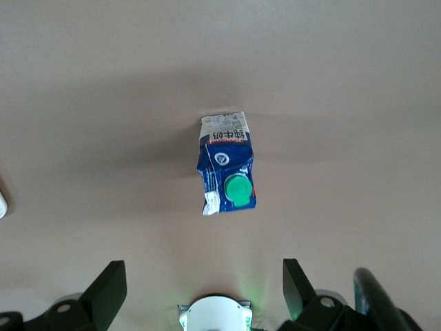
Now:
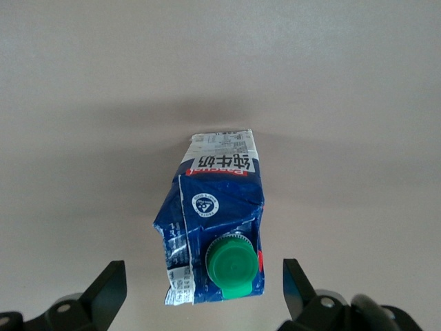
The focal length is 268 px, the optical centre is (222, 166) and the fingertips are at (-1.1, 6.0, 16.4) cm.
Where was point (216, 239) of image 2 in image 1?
[229, 176]
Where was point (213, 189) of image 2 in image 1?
[225, 150]
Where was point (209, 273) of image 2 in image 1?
[226, 194]
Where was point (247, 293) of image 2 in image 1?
[247, 203]
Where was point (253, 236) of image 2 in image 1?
[248, 174]
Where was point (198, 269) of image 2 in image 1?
[221, 192]
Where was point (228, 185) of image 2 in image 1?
[233, 147]
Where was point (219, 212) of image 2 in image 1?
[229, 162]
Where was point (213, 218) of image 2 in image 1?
[227, 165]
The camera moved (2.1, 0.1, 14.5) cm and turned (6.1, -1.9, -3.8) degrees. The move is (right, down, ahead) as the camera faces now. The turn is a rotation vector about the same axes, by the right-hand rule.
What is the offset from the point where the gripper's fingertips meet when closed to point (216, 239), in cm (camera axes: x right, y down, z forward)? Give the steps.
Same point in image 1: (229, 176)
Lens distortion: small
Without the rotation = (229, 176) rotated by (-6.1, 1.9, 3.8) degrees = (236, 206)
Parallax in y = 206 - 239 = -33 px
Pixels from centre = 206 - 166 = 40 px
Depth = (focal length * move down - pixels from centre * move ahead) / parallax = (268 * 0.1 - 40 * 14.5) / (-33) = (26.8 - 580) / (-33) = -553.2 / (-33) = 16.8 cm
Right of the camera = (x - centre x) * depth / focal length = (216 - 222) * 16.8 / 268 = -0.4 cm
Down from the camera = (y - centre y) * depth / focal length = (239 - 166) * 16.8 / 268 = 4.6 cm
From the fingertips = (right, down, depth) - fingertips = (-0.4, 4.6, 16.8) - (-1.1, 6.0, 16.4) = (0.7, -1.4, 0.4) cm
Is that point where the fingertips would close? maybe
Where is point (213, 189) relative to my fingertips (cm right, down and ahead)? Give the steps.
Same point in image 1: (225, 150)
Lens distortion: small
Without the rotation = (225, 150) rotated by (-6.1, 1.9, 3.8) degrees = (234, 179)
Parallax in x = 234 - 213 = 21 px
Pixels from centre = 234 - 222 = 12 px
Depth = (focal length * move right - pixels from centre * move ahead) / parallax = (268 * 2.1 - 12 * 14.5) / 21 = (562.8 - 174) / 21 = 388.8 / 21 = 18.5 cm
Right of the camera = (x - centre x) * depth / focal length = (213 - 222) * 18.5 / 268 = -0.6 cm
Down from the camera = (y - centre y) * depth / focal length = (189 - 166) * 18.5 / 268 = 1.6 cm
From the fingertips = (right, down, depth) - fingertips = (-0.6, 1.6, 18.5) - (-1.1, 6.0, 16.4) = (0.5, -4.4, 2.1) cm
Is that point where the fingertips would close? no
